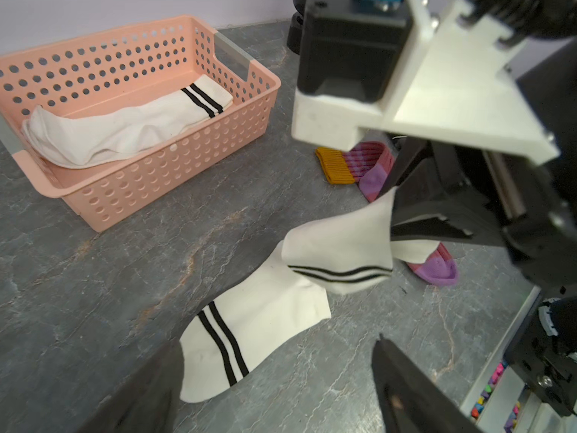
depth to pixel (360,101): 0.088 meters
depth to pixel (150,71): 0.394 meters
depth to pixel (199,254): 0.291 meters
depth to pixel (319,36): 0.075 meters
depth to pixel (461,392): 0.283 meters
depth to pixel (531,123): 0.084 meters
